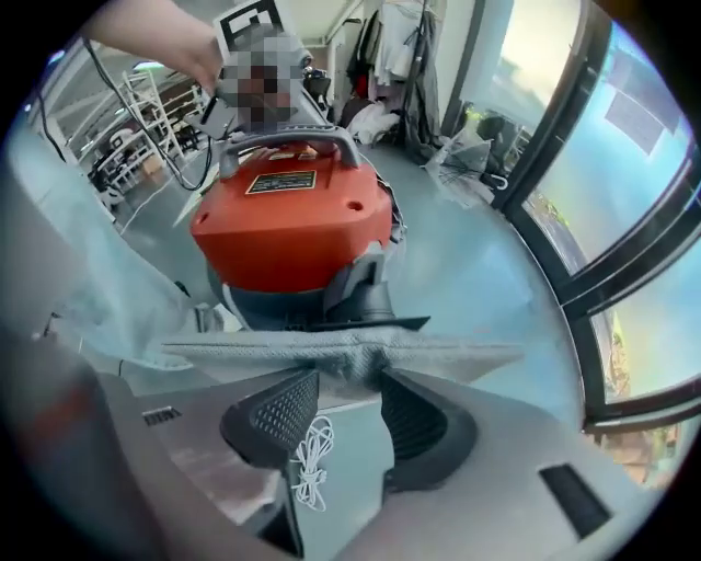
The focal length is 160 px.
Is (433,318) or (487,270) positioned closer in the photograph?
(433,318)

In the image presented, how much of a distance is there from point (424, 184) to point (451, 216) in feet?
1.03

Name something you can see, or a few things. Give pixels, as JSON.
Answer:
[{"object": "black inlet", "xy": [362, 295]}]

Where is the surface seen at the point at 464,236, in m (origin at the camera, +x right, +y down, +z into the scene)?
(0.586, -0.253, 0.722)

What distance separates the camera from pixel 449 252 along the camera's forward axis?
2.173 feet

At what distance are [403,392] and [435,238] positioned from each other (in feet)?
2.52

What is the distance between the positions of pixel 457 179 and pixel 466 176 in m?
0.08

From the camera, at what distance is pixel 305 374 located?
9.6cm

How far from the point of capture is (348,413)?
0.37 metres

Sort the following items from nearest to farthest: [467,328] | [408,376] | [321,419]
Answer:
[408,376] < [321,419] < [467,328]

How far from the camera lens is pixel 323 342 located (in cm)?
10.1

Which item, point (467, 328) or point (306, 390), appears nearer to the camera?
point (306, 390)

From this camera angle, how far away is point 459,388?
6.8 centimetres

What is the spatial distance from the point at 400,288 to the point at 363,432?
0.46 metres

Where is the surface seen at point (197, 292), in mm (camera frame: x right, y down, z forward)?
(-550, 22, 473)

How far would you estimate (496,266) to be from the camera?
0.65 meters

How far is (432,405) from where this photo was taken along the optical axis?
6.0 centimetres

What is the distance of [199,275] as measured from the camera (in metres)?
0.50
